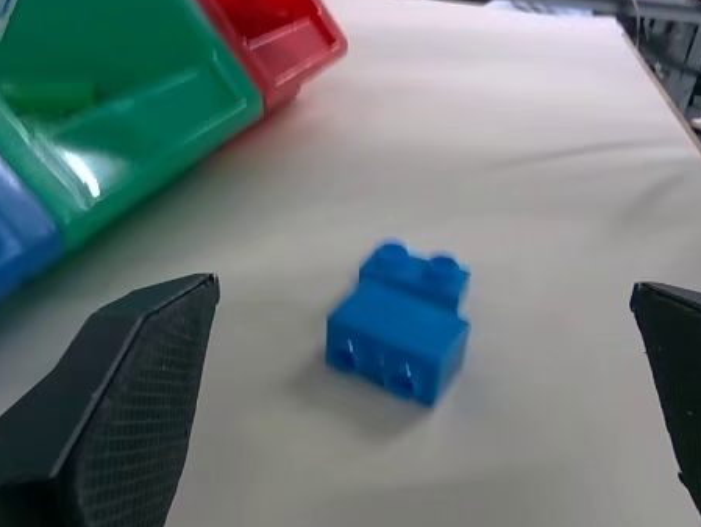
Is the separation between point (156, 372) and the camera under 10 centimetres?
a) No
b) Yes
b
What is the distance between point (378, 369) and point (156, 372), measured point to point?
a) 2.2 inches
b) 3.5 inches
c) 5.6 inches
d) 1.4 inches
b
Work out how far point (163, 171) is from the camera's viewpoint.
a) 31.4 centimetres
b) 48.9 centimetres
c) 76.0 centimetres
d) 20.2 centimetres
d
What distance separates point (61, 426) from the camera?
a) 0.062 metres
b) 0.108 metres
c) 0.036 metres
a
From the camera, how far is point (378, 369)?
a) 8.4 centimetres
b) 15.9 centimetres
b
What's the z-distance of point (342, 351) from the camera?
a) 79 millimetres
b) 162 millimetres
b
